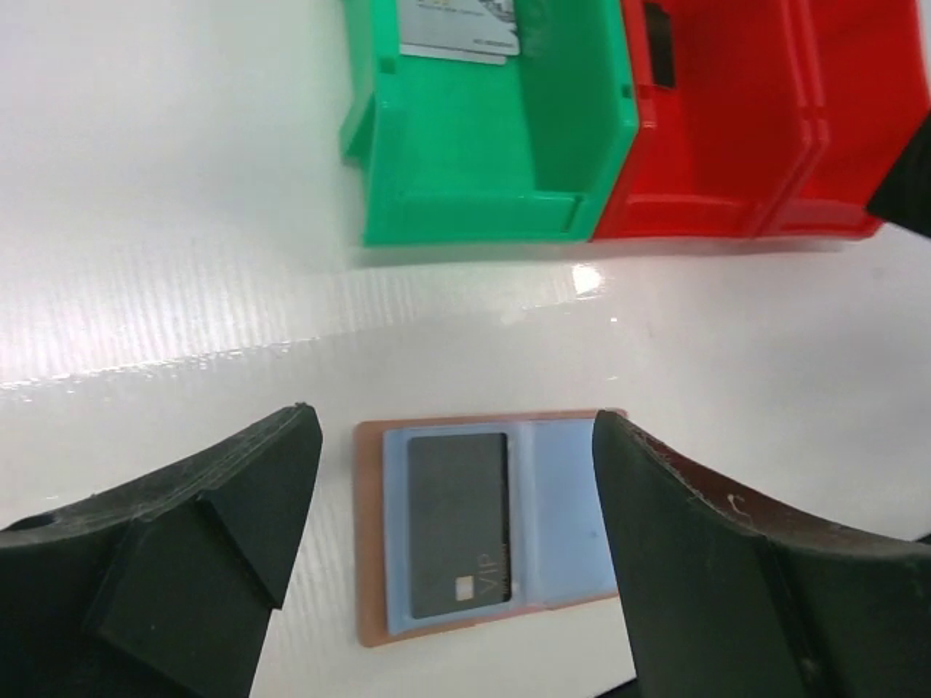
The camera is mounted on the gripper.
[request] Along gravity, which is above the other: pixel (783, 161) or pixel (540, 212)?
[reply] Pixel (783, 161)
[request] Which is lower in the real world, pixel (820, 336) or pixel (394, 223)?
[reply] Pixel (820, 336)
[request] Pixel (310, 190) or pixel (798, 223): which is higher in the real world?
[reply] Pixel (798, 223)
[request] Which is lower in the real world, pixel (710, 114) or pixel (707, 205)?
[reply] Pixel (710, 114)
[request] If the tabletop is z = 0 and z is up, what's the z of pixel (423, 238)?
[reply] 31 millimetres
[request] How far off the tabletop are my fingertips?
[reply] 134 millimetres
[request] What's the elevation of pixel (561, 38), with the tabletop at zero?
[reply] 41 millimetres
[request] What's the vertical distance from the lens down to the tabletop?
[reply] 275 millimetres
